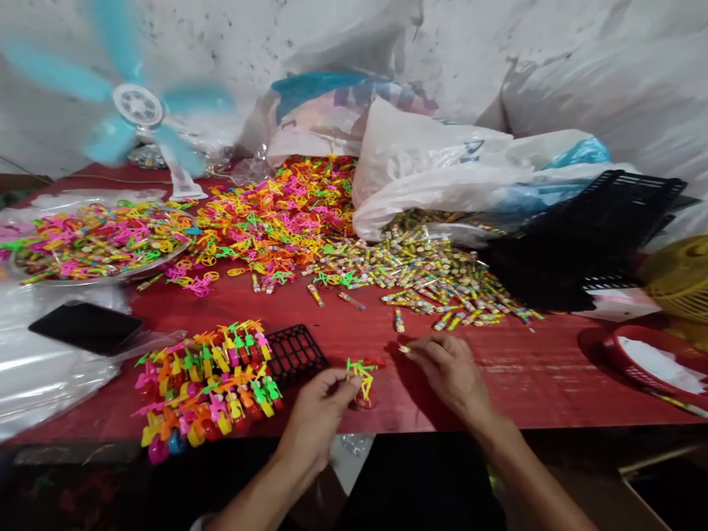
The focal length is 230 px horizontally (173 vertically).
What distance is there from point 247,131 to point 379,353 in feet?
3.655

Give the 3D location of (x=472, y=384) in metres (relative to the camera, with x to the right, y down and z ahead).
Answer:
(0.142, 0.196, 0.319)

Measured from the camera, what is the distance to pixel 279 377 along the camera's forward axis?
13.17 inches

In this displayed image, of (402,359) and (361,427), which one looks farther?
(402,359)

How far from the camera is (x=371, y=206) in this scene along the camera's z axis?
0.489m

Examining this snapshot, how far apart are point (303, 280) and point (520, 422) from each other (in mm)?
437

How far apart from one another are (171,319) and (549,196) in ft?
2.514

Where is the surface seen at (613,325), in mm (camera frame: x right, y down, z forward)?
(515, 163, 581)

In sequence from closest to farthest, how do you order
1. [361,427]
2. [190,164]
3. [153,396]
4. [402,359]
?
[153,396]
[361,427]
[402,359]
[190,164]

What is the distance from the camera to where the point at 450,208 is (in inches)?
19.03

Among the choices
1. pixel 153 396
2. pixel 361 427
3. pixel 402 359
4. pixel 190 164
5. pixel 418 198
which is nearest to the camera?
pixel 153 396

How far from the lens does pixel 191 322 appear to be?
369mm

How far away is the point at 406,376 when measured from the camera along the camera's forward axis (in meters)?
0.390

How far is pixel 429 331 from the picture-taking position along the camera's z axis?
17.99 inches

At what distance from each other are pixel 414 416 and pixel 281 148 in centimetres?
77.9

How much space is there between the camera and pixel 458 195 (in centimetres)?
45.8

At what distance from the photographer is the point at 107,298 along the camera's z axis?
349 mm

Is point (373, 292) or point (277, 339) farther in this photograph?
point (373, 292)

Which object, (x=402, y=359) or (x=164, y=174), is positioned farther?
(x=164, y=174)

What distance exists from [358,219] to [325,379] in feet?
1.324

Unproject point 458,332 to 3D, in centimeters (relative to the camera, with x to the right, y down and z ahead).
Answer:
(18.8, 16.5, 47.8)

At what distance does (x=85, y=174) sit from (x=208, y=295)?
802mm

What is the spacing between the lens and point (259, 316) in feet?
1.317
